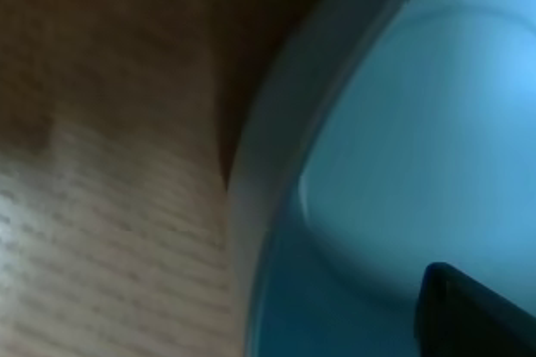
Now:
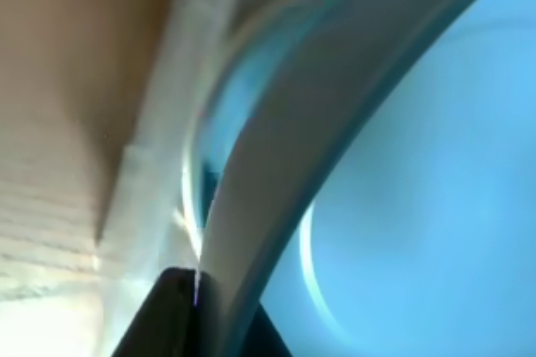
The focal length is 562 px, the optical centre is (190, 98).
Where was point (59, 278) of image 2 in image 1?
out of view
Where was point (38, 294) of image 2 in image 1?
out of view
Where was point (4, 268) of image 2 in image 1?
out of view
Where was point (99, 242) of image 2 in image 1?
out of view
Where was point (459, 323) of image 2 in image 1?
out of view
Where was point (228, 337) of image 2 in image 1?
on the gripper
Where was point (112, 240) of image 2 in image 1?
out of view
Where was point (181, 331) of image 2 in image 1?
on the gripper
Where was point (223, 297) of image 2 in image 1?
on the gripper
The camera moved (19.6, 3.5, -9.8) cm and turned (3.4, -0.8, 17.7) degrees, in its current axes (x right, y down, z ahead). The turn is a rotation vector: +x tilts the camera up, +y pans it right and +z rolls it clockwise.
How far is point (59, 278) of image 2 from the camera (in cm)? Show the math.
Match in image 1: out of view, so can't triangulate
Depth ~ 28.9 cm
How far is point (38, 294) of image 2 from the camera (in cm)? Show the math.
Match in image 1: out of view, so can't triangulate
Depth ~ 28.7 cm
